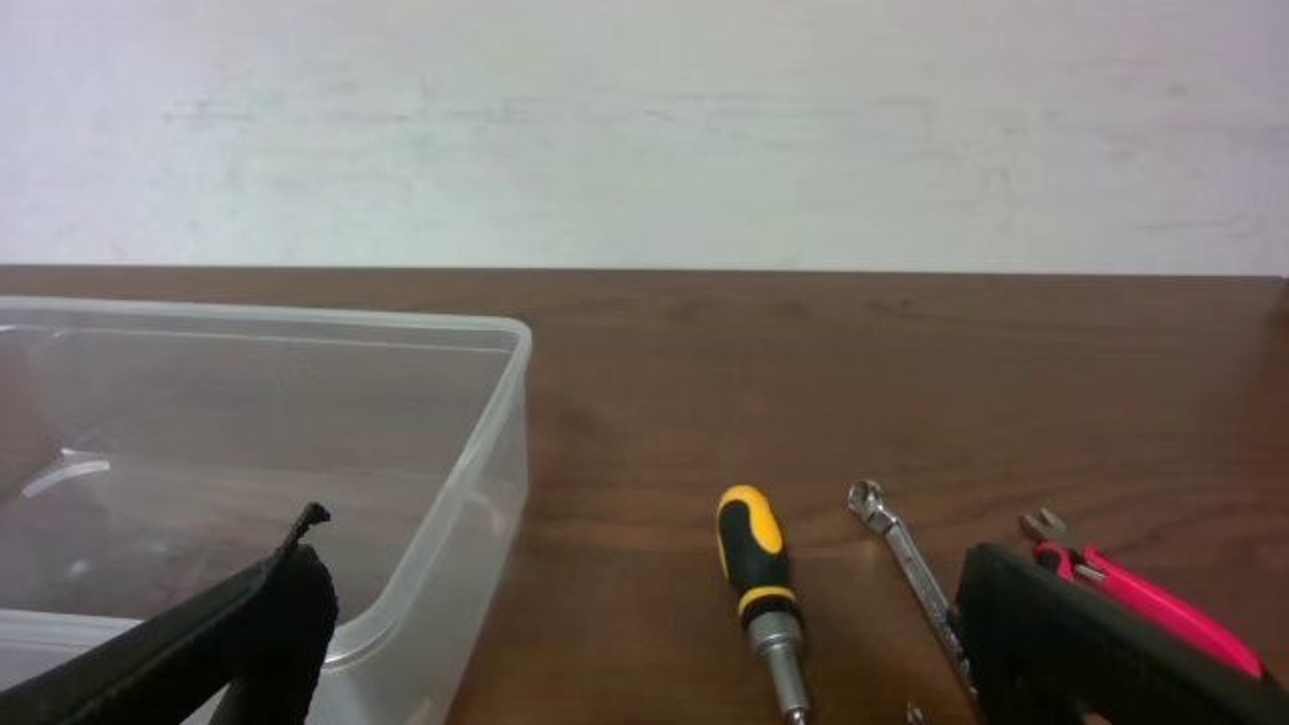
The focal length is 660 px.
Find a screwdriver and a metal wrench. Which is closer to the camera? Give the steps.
Screwdriver: pixel (750, 536), depth ~ 28.9 cm
Metal wrench: pixel (867, 504), depth ~ 33.8 cm
Comparison: 28.9 < 33.8
Closer: screwdriver
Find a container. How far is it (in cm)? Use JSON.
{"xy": [198, 415], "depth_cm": 33.8}
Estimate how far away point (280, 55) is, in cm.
54.0
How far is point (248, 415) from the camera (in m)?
0.331
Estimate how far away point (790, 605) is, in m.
0.266
